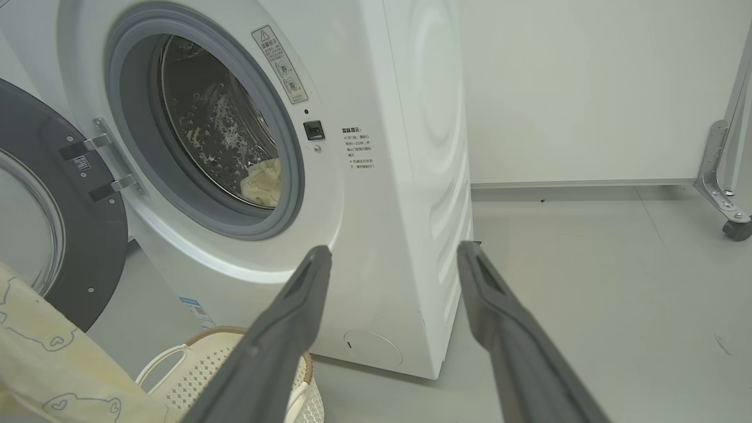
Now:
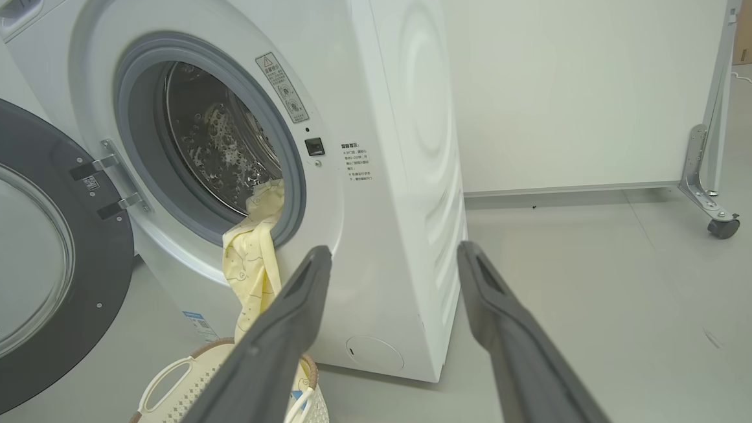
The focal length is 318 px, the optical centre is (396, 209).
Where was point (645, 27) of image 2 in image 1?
[669, 15]
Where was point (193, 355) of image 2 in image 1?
[187, 343]
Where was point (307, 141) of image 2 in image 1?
[306, 124]
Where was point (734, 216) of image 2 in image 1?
[751, 218]
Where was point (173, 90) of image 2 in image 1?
[169, 67]
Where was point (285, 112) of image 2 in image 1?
[283, 92]
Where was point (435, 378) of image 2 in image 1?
[434, 375]
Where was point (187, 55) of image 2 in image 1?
[179, 27]
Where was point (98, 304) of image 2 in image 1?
[90, 289]
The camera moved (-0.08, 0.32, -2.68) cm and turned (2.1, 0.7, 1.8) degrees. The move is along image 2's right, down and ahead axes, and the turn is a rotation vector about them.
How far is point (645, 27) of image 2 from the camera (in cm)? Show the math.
Match in image 1: (669, 15)
Lens distortion: too large to triangulate
Depth: about 75.4 cm
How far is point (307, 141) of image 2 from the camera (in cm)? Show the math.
Match in image 1: (306, 124)
Lens distortion: small
With the camera's turn undone = (306, 124) rotated by (-2.1, -0.7, -1.8) degrees = (300, 139)
Shift in x = 300 - 307 = -7 px, too small to triangulate
Depth: about 40.7 cm
